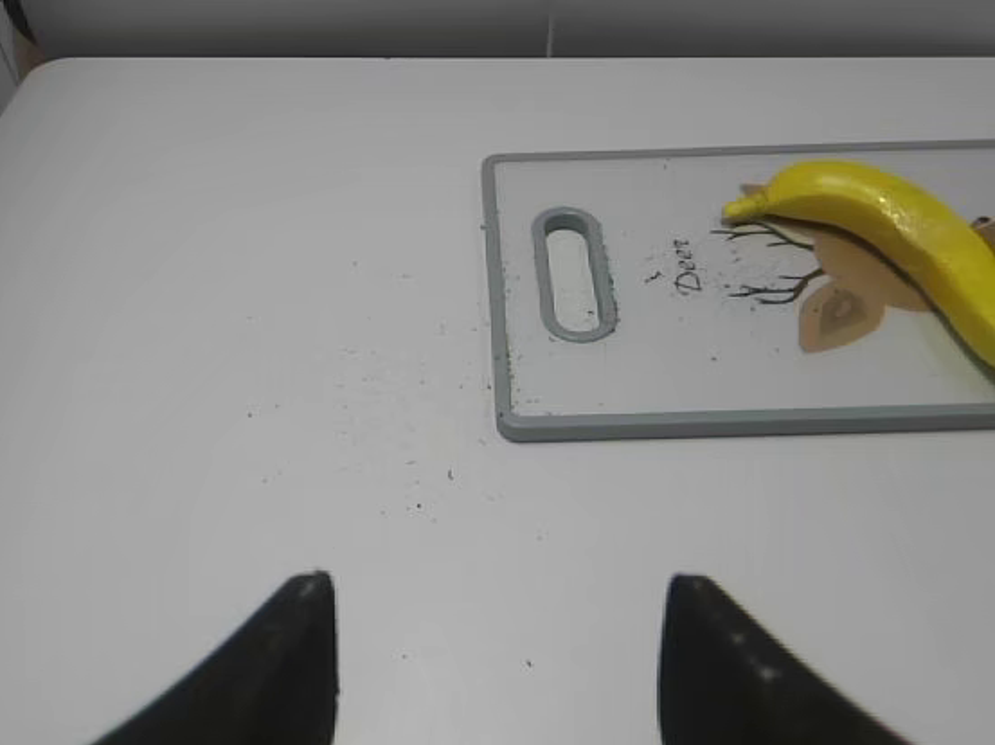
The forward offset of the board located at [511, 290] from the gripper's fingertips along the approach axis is 38 cm.
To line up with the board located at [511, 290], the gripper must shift right.
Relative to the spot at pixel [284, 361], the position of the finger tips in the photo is lower.
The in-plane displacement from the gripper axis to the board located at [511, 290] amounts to 1 cm right and 4 cm down.
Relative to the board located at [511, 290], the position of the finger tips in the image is lower.
